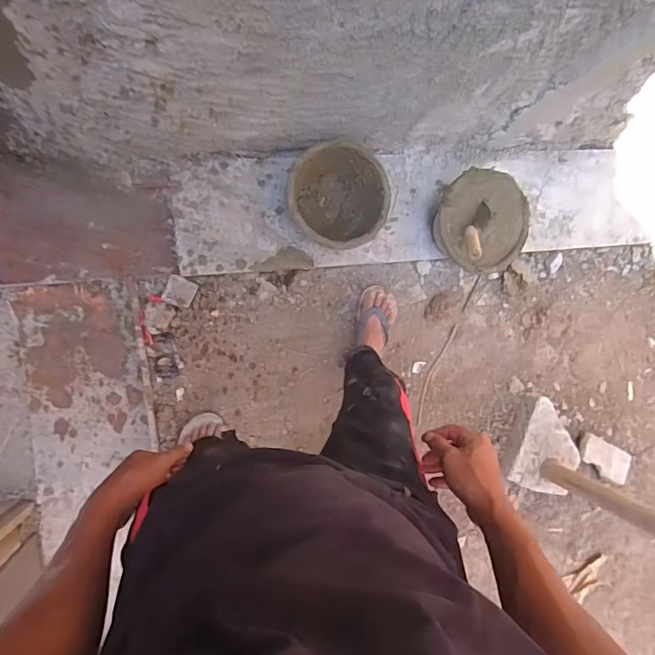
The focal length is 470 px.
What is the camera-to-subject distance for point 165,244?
1.231 m

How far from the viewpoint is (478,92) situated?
3.391 ft

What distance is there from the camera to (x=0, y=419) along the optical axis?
1.181m

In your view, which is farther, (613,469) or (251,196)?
(613,469)

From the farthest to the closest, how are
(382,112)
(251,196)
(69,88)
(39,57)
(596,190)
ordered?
(596,190)
(251,196)
(382,112)
(69,88)
(39,57)

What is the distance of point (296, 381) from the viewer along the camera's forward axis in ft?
4.388

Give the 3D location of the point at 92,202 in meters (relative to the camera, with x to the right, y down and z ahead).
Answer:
(-0.591, -0.314, 1.179)

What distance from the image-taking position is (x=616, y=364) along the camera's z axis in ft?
5.029

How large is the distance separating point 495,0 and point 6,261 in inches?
45.41

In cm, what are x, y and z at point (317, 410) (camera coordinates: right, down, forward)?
(-2.8, 23.9, 134.8)

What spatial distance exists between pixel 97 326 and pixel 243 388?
409 mm

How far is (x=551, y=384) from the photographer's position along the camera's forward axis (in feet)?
4.819

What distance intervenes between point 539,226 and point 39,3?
1.288 metres

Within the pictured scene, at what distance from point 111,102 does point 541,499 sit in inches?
60.69

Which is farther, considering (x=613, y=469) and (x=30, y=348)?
(x=613, y=469)

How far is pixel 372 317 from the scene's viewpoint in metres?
1.247

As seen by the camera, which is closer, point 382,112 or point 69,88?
point 69,88

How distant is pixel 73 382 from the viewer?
1.195m

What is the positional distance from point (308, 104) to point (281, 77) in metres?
0.138

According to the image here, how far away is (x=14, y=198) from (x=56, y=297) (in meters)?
0.255

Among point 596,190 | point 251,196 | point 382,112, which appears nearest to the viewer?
point 382,112

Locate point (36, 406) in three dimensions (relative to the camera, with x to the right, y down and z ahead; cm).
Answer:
(-73.4, 19.9, 118.2)

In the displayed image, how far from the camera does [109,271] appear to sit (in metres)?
1.200
